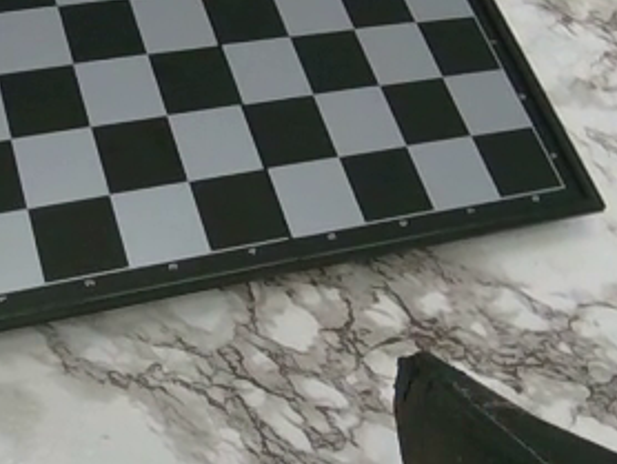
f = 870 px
What's the depth of pixel (340, 349) in this frame in millimetres? Answer: About 385 mm.
i need the depth for pixel (45, 134)
Use millimetres. Answer: It's 372 mm away.
Find out if pixel (316, 69) is farther than 200 mm from the camera
Return a boolean. Answer: true
I'd like the distance from the camera to pixel (416, 325). Use millimetres. Answer: Maybe 401 mm.
What distance separates pixel (220, 405) from the camera in millimetres? Answer: 357 mm, roughly.
